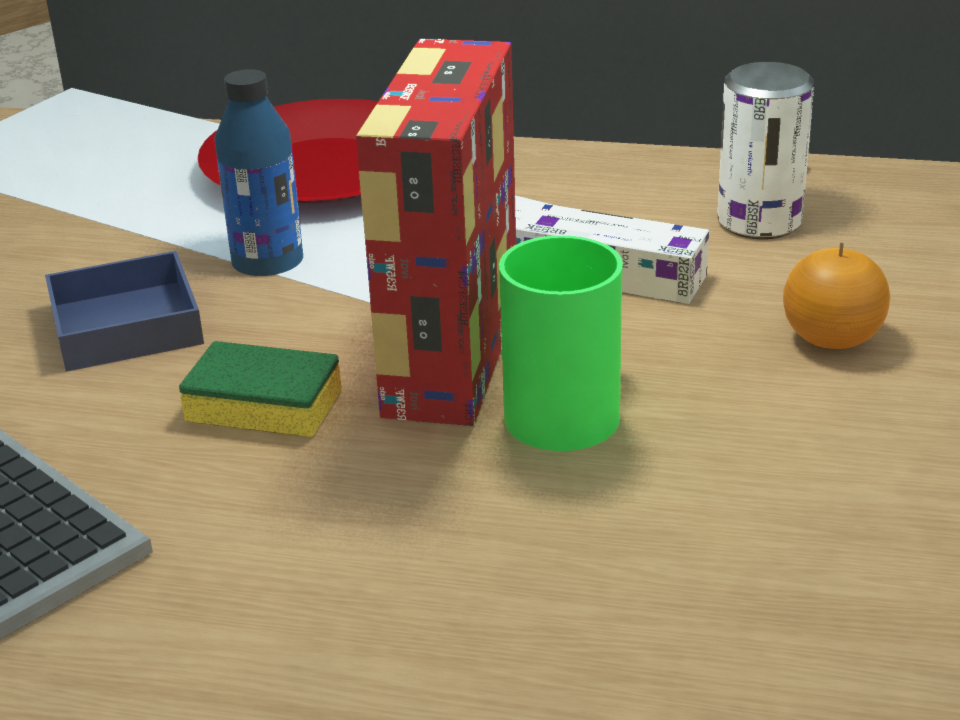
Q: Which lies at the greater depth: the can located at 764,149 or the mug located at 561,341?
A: the can
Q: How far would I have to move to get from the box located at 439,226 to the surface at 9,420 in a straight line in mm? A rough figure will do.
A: approximately 324 mm
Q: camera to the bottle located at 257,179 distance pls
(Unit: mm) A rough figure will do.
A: approximately 1112 mm
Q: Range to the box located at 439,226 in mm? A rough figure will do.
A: approximately 902 mm
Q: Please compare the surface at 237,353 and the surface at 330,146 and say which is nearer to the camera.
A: the surface at 237,353
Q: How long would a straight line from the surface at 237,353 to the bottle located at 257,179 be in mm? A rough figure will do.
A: approximately 165 mm
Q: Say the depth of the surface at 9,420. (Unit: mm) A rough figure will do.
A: approximately 1001 mm
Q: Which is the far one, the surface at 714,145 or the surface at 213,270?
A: the surface at 714,145
